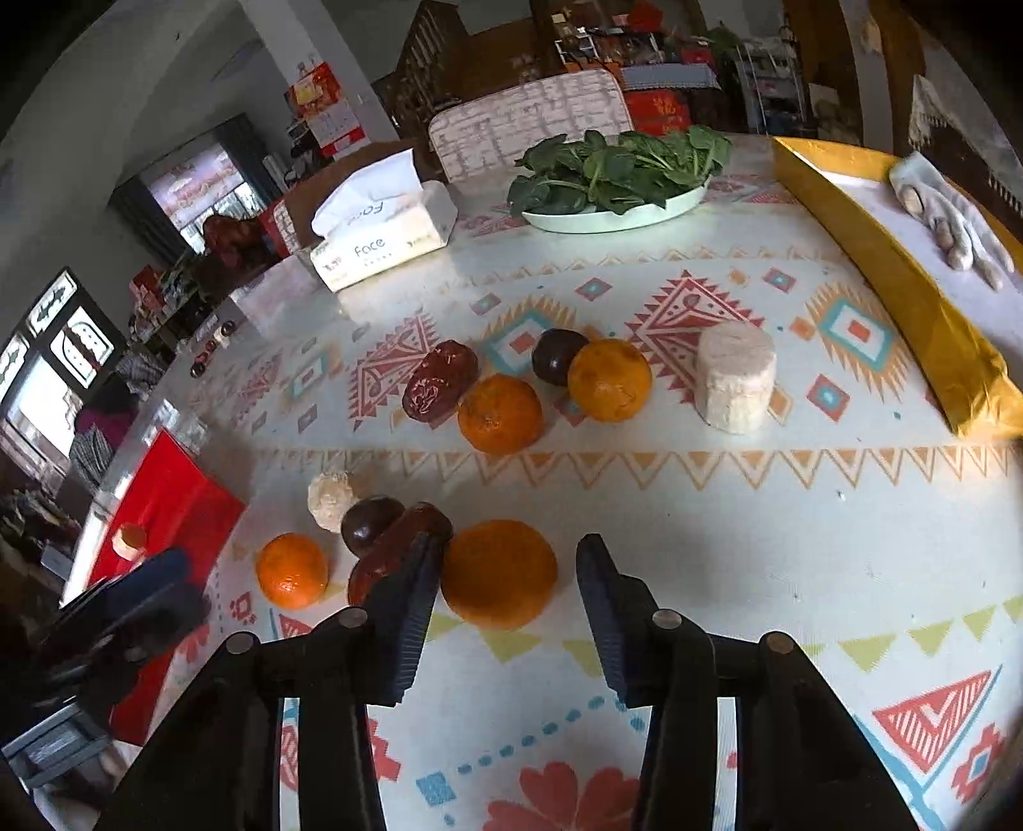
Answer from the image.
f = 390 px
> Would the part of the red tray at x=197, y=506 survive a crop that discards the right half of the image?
yes
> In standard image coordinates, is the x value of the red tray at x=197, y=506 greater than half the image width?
no
